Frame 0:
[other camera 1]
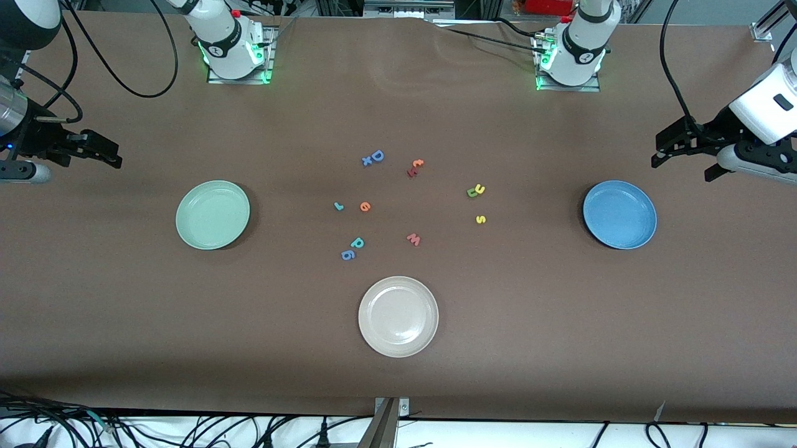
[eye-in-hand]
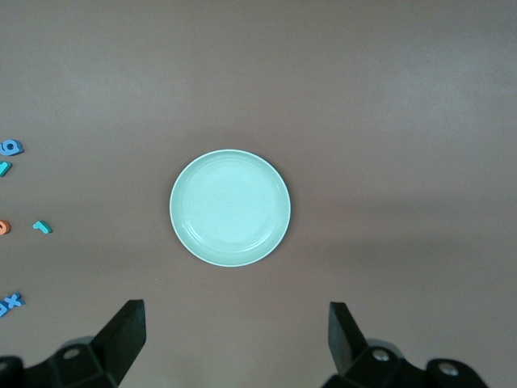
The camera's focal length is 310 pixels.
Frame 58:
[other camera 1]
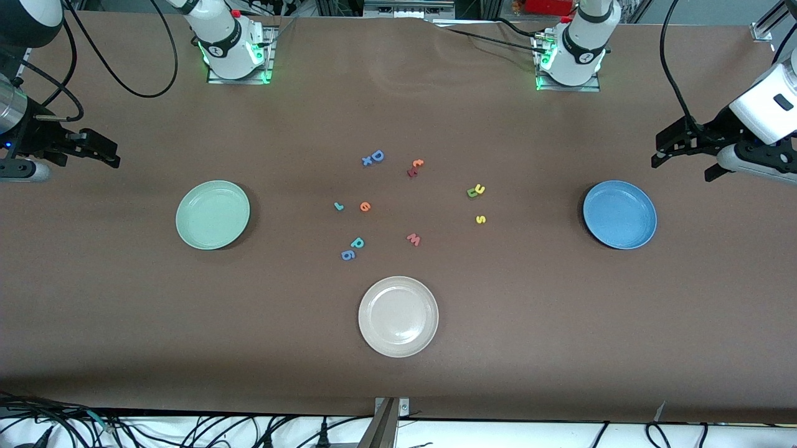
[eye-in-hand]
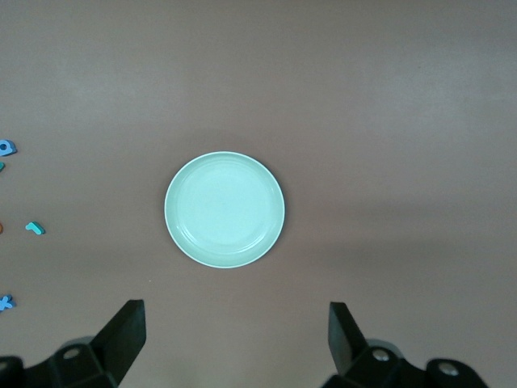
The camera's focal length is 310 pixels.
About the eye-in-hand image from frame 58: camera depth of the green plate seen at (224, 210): 53.7 cm.
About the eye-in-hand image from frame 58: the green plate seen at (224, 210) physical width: 20.0 cm.
